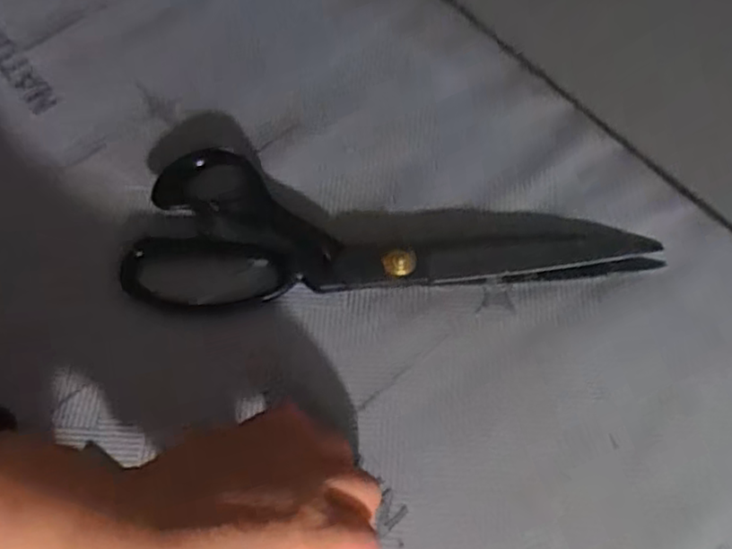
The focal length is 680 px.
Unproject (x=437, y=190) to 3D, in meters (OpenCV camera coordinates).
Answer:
(0.043, -0.051, 0.410)

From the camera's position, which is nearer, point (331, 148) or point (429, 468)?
point (429, 468)

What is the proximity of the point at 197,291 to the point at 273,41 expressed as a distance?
0.568 feet

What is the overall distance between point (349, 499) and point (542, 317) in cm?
15.2

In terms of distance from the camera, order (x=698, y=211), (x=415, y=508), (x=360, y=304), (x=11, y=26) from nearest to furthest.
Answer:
(x=415, y=508), (x=360, y=304), (x=698, y=211), (x=11, y=26)

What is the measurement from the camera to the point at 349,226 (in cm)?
39.5

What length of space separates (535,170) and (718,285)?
123 millimetres

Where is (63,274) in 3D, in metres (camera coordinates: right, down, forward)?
(-0.167, 0.000, 0.376)

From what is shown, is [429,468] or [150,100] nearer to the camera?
[429,468]

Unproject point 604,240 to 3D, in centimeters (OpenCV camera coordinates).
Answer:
(13.8, -1.9, 39.3)

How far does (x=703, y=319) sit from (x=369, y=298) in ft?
0.607

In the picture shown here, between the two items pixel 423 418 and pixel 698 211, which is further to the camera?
pixel 698 211

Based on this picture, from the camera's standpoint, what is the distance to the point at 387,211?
40.4 cm

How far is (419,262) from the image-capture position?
0.378 metres

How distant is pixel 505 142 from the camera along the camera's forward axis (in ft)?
1.400

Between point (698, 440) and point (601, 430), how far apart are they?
48 mm

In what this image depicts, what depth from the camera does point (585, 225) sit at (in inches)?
15.65

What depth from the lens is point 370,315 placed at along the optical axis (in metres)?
0.374

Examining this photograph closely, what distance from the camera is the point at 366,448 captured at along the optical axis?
0.343 meters

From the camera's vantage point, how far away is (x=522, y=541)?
0.323m

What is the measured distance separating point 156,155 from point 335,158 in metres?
0.110

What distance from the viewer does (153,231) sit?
0.390 m

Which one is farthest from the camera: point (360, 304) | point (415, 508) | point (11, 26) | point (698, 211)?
point (11, 26)
